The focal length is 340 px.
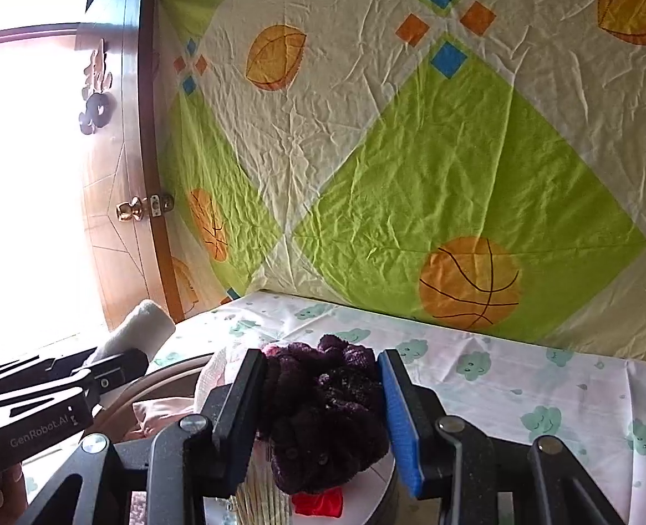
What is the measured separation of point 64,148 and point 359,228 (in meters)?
1.989

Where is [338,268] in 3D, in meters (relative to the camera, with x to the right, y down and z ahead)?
(0.025, 0.010, 0.551)

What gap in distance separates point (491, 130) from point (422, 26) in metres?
0.163

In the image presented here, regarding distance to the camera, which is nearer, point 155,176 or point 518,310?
point 518,310

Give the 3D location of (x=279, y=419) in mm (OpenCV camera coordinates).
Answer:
(-14, 50, 100)

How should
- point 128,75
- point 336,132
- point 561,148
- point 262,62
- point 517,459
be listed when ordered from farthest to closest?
point 128,75 → point 262,62 → point 336,132 → point 561,148 → point 517,459

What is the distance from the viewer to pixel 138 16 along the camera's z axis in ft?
2.072

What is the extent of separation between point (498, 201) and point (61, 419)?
43.7 centimetres

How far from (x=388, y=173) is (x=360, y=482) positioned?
0.368 metres

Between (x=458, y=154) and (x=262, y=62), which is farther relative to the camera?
(x=262, y=62)

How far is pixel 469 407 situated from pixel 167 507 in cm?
33.7

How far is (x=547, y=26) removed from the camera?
0.255 metres

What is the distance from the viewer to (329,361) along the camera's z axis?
0.386ft

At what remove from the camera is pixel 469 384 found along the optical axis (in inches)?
13.82

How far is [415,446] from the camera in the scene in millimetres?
70

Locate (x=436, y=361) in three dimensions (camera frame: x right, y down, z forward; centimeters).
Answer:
(14.5, 12.6, 40.6)

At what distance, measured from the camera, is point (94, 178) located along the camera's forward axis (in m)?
1.009

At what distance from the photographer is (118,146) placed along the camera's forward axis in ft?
2.672

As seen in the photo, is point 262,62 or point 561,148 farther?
point 262,62

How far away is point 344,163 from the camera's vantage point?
48.0 centimetres

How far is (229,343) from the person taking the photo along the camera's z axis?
19.82 inches

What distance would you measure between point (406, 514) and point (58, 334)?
2.921m

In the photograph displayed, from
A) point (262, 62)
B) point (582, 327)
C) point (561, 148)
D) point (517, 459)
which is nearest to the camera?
point (517, 459)
